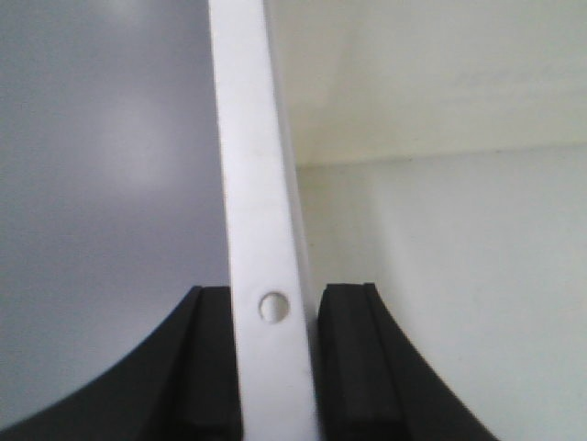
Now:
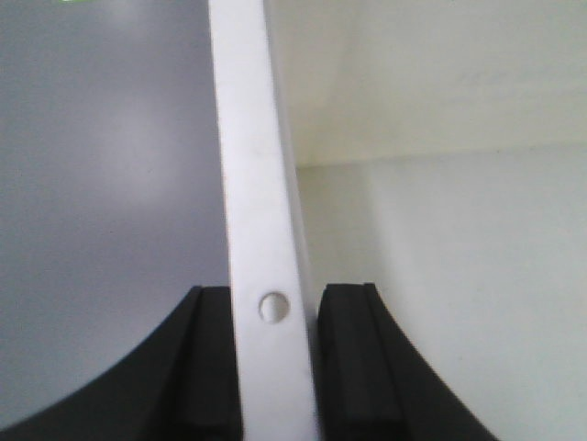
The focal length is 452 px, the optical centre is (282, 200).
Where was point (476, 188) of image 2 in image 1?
[457, 162]
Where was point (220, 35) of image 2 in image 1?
moved
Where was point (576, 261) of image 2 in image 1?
[551, 229]
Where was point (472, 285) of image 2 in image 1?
[453, 250]
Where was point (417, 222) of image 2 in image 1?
[402, 194]
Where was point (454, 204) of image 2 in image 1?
[436, 176]
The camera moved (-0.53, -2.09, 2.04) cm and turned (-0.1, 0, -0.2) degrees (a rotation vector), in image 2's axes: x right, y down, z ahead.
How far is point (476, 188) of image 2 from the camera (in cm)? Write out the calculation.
Match in image 1: (457, 162)
Lens distortion: small
Corrected for the turn = (457, 162) rotated by (0.1, 0, 0.2) degrees = (457, 162)
Disparity in y = 162 − 188 = -26 px
Pixels from centre = 162 − 200 = -38 px
Depth = (focal length × move down − pixels from centre × move ahead) / disparity = (452 × (-2.09) − (-38) × 2.04) / (-26) = (-944.68 − (-77.52)) / (-26) = -867.16 / (-26) = 33.4 cm
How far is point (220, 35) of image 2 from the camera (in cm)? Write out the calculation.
Match in image 1: it moved, so can't triangulate
Estimated depth ≈ 11.0 cm
